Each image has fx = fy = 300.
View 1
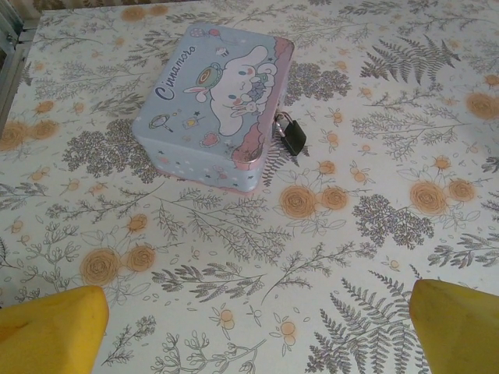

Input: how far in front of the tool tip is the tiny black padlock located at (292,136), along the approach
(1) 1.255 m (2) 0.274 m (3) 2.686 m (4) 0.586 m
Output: (2) 0.274 m
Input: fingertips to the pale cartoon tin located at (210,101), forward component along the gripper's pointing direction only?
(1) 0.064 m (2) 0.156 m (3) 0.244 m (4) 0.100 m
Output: (3) 0.244 m
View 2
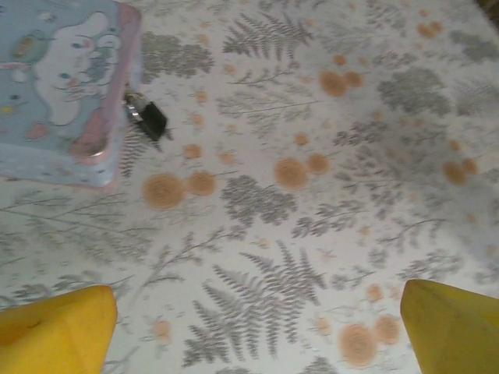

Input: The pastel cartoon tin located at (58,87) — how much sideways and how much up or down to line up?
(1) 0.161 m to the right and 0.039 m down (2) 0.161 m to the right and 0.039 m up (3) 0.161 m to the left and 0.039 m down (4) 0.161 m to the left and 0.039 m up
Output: (4) 0.161 m to the left and 0.039 m up
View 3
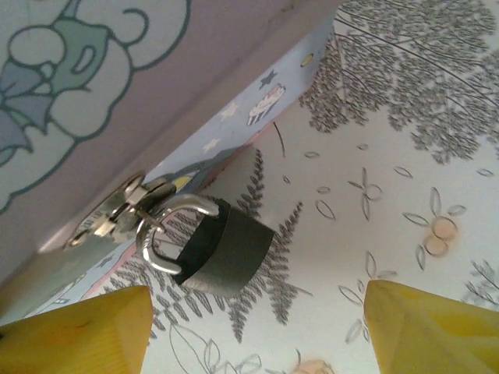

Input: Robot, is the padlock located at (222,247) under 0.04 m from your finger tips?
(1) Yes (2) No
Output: (1) Yes
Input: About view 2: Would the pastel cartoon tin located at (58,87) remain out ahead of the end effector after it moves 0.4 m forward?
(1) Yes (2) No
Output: (2) No
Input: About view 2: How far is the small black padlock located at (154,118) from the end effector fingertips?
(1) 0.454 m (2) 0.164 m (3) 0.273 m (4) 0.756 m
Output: (3) 0.273 m
